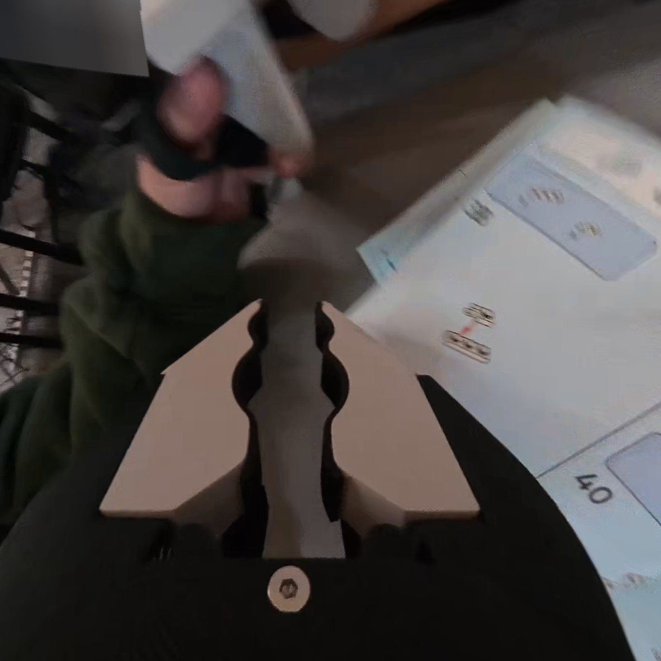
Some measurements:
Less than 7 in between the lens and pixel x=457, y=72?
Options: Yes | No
No
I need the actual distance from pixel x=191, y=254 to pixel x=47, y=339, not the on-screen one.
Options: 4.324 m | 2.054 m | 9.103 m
2.054 m
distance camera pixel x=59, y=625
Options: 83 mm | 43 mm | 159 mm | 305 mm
43 mm
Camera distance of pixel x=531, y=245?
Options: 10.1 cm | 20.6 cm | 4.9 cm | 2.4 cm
20.6 cm
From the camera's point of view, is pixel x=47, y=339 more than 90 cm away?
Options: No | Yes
Yes
